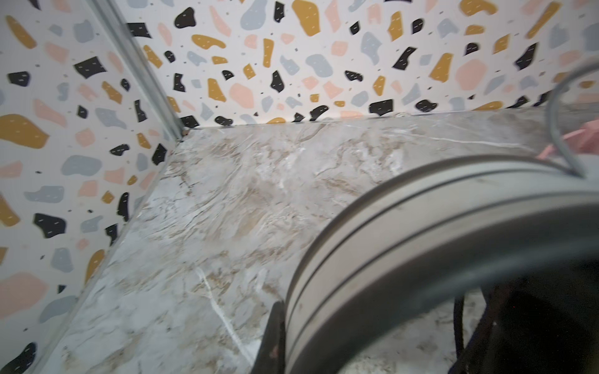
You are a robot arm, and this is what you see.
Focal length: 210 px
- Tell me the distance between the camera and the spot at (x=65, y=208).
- 33.9 cm, roughly.
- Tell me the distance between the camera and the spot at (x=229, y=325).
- 25.5 cm, roughly.
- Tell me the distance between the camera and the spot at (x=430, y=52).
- 42.0 cm, roughly.
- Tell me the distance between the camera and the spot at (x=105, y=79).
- 40.2 cm, roughly.
